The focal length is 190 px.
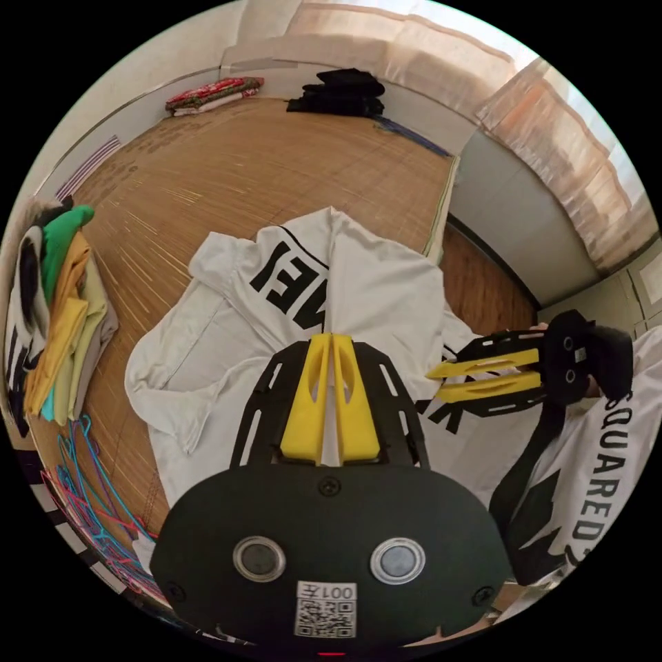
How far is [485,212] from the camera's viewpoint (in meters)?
1.014

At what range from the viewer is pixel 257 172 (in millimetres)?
339

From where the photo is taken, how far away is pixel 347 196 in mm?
353

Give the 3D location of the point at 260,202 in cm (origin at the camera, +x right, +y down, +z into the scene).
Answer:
(-14.7, -26.4, 31.1)

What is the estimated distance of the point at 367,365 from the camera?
9.6cm

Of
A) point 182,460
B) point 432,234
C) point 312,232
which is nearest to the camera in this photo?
point 182,460

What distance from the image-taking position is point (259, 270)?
25.6cm

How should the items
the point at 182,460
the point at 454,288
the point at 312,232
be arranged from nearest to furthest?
the point at 182,460, the point at 312,232, the point at 454,288

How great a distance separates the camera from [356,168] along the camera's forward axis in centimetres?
40.1

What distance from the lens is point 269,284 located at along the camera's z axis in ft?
0.839

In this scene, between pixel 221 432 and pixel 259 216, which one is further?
pixel 259 216

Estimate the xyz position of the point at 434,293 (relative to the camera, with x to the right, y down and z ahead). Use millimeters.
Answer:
(163, -72, 291)

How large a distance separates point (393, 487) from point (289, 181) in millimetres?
504

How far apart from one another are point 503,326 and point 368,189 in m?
1.384

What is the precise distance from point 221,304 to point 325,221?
22.0 centimetres

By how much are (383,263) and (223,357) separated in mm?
275

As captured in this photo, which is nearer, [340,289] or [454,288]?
[340,289]

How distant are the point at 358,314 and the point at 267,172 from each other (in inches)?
16.32

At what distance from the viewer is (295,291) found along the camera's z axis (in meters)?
0.262

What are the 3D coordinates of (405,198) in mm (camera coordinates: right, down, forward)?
(176, -345, 395)

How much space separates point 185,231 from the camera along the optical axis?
0.878 feet

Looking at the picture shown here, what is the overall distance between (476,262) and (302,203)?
152.3 cm
